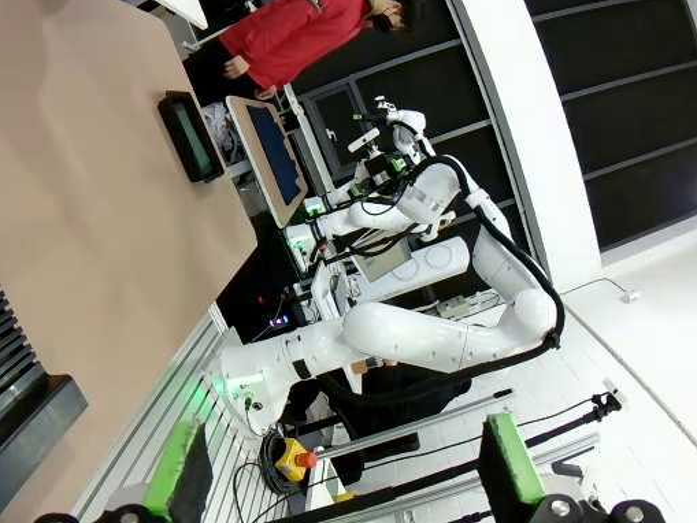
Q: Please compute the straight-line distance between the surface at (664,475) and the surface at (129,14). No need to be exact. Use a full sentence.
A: The direct distance between the surface at (664,475) and the surface at (129,14) works out to 3.2 m.
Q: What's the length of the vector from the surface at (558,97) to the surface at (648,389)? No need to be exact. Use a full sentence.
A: The straight-line distance between the surface at (558,97) and the surface at (648,389) is 2.8 m.
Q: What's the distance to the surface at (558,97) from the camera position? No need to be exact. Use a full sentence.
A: The camera sees the surface at (558,97) at a depth of 4.3 m.
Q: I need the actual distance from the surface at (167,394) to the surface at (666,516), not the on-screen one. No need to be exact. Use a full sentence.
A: From the surface at (167,394) to the surface at (666,516) it is 2.7 m.
